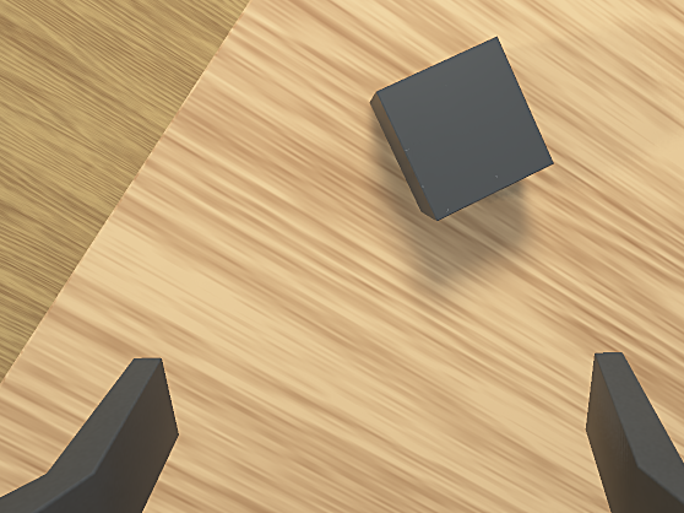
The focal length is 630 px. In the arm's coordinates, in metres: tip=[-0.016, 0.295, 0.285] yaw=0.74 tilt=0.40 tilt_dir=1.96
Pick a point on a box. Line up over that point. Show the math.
Box: pixel (461, 129)
Going straight down, the gripper lands at: (348, 229)
Gap right in the picture ≈ 0.064 m
Gap up in the picture ≈ 0.064 m
Picture right, in the arm's axes = (cos(yaw), sin(yaw)) = (cos(0.74), sin(0.74)) = (0.738, 0.674)
Picture up, in the arm's axes = (-sin(yaw), cos(yaw)) = (-0.674, 0.738)
Move = gap right · picture right + gap up · picture up = 0.064 · (0.738, 0.674) + 0.064 · (-0.674, 0.738) = (0.004, 0.090) m
Goal = tip + move = (-0.016, 0.295) + (0.004, 0.090) = (-0.012, 0.385) m
Length of the move = √(0.004² + 0.090²) = 0.090 m
Lined up already (within 0.02 m)? 0.090 ≥ 0.02, so no
